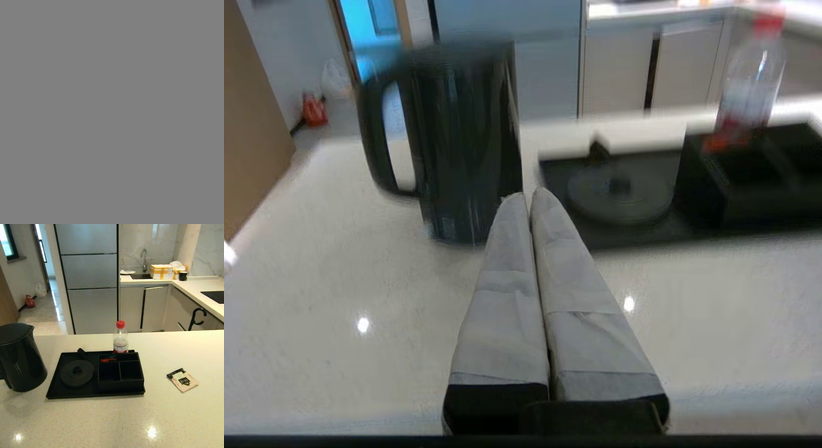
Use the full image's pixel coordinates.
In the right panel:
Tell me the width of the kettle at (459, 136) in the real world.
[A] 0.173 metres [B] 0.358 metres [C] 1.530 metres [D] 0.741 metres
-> A
